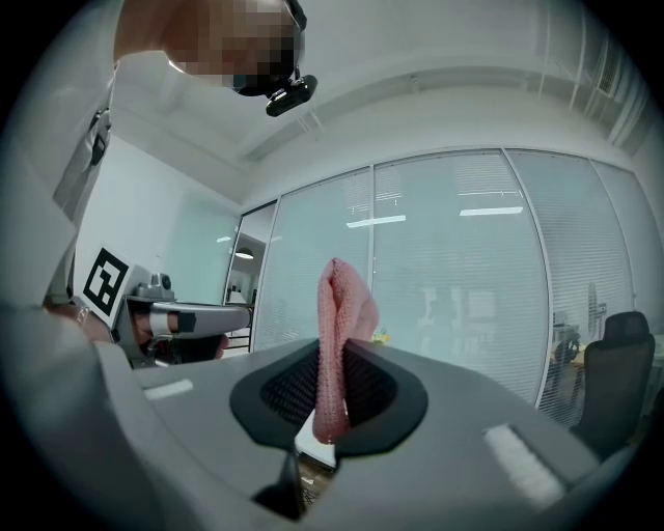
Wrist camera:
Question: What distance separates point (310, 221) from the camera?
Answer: 137.7 cm

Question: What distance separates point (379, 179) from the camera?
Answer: 112.8 cm

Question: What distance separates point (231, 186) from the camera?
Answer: 213.1 cm

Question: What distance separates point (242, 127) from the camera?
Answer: 172.2 cm

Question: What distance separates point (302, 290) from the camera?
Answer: 122.4 cm

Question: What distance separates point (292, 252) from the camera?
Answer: 139.4 cm

